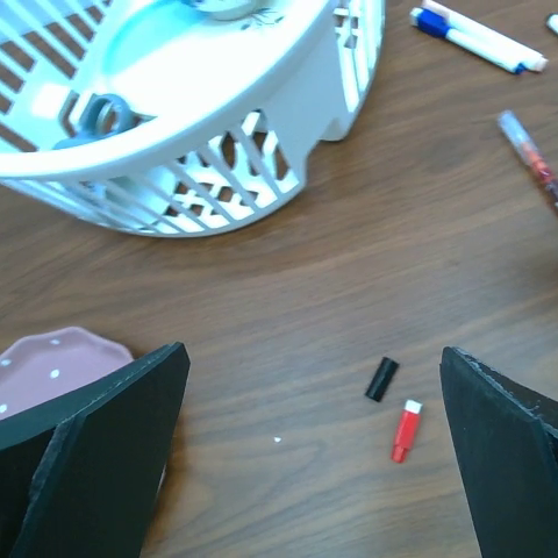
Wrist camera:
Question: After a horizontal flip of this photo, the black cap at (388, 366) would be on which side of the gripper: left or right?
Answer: Left

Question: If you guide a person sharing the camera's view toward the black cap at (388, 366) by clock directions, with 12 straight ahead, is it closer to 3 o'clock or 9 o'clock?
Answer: 3 o'clock

